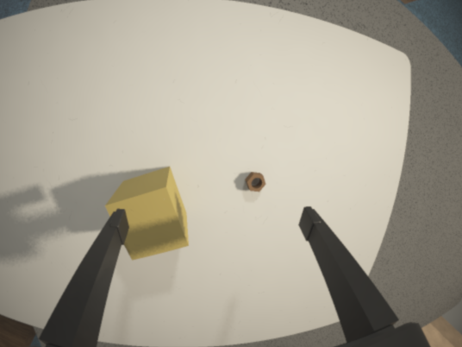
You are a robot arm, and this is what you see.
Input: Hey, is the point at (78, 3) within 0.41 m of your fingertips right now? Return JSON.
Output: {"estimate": true}
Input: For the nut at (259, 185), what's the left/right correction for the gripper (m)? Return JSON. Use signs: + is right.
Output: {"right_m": 0.045}
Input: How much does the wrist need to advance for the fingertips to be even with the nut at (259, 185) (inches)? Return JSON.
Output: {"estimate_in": 3.0}
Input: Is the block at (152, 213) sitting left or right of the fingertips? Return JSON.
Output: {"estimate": "left"}
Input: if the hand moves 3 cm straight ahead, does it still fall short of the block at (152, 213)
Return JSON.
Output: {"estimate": false}
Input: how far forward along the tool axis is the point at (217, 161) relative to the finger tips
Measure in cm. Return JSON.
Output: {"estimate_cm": 8.2}
